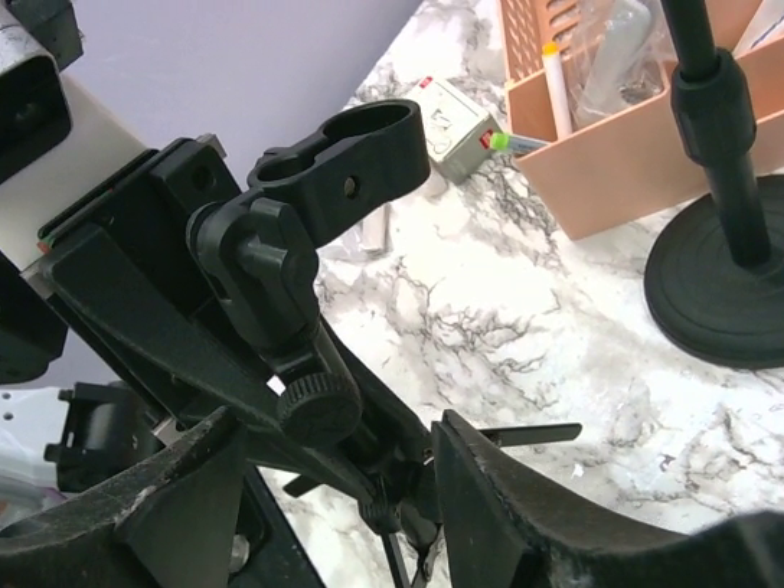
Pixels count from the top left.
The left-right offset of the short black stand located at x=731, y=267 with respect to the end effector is 20 cm to the right.
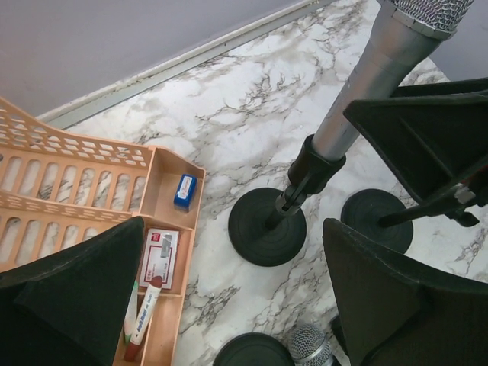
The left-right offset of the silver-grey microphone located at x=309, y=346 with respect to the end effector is 8 cm to the right.
